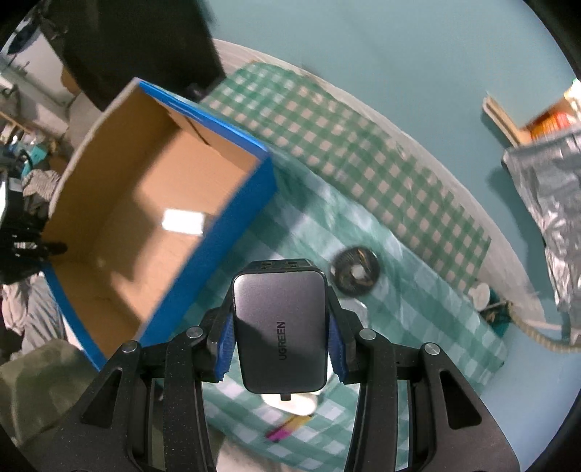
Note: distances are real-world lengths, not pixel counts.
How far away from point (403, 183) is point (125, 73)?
1047 mm

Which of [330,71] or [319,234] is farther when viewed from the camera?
[330,71]

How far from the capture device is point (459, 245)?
1.857 ft

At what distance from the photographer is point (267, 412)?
244 millimetres

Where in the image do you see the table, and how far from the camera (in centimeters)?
(381, 291), 25.7 centimeters

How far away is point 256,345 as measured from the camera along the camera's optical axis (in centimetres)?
8.6

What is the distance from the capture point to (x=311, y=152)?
644 mm

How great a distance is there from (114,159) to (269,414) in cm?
43.2

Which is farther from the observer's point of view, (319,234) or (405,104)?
(405,104)

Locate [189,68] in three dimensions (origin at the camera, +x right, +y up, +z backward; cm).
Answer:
(-41.3, 74.7, -73.3)

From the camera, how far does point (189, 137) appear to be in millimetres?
299

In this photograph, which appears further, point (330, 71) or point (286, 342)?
point (330, 71)

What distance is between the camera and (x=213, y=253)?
0.215 metres

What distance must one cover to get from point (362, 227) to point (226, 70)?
110.4 centimetres

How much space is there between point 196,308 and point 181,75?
99.1 centimetres

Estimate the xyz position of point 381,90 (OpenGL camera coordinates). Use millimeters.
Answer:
(283, 410, -494)

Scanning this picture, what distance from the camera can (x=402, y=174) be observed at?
1.972 ft

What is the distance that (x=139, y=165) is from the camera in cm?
29.8

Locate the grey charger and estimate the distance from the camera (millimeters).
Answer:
(280, 329), 86 millimeters
